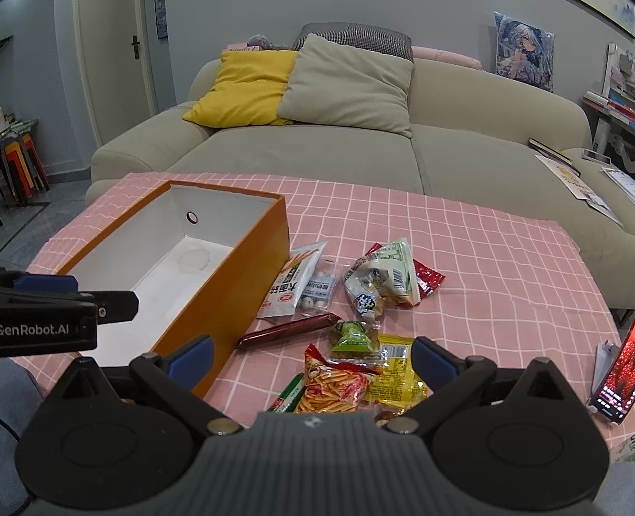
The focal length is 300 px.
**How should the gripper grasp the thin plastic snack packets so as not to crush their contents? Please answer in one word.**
Gently

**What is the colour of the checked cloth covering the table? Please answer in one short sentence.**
The checked cloth is pink with white lines.

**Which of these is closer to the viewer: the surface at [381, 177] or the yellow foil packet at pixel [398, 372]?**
The yellow foil packet at pixel [398, 372]

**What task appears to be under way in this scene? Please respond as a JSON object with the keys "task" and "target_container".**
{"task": "sorting or packing packaged snacks", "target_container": "open box"}

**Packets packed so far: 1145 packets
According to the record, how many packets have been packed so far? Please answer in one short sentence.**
A total of 1145 packets have been packed so far.

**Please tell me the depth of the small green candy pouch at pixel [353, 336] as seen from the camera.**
About 302 millimeters

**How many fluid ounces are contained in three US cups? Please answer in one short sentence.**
Three US cups contain 24 US fluid ounces.

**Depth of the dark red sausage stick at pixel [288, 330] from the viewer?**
About 324 millimeters

